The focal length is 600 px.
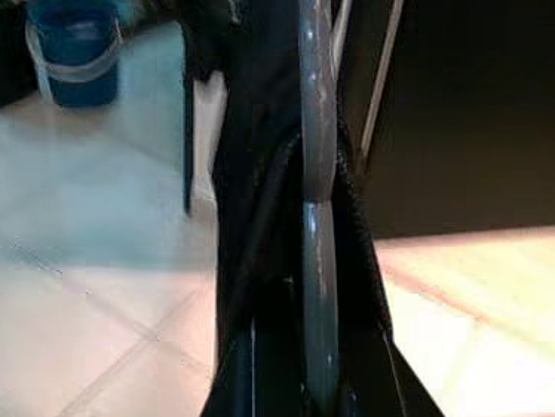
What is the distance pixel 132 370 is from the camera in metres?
0.952

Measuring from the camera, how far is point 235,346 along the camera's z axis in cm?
7.8

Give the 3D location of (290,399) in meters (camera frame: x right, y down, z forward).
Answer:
(0.001, 0.022, 0.070)

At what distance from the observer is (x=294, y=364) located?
0.075 metres

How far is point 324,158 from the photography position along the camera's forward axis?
0.259 feet

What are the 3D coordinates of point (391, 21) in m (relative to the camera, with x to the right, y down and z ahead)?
(0.172, -0.287, 0.936)

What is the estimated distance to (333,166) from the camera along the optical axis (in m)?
0.080

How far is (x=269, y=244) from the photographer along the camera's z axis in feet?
0.275

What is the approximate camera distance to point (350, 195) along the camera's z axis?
8.2 centimetres

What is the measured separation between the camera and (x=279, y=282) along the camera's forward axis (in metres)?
0.084

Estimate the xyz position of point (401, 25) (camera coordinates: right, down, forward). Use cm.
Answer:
(19.1, -28.5, 95.2)

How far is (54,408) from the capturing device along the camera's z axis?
2.932ft

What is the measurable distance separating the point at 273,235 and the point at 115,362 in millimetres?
941
